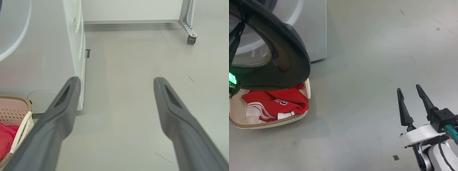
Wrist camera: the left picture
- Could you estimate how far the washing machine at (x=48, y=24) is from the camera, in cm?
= 39.1
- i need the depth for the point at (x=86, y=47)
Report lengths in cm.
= 94.5
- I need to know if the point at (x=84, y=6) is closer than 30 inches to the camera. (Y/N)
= N.
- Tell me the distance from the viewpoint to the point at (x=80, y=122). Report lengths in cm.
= 60.7
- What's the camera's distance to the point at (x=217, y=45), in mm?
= 979
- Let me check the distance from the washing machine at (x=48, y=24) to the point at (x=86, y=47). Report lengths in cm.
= 55.7
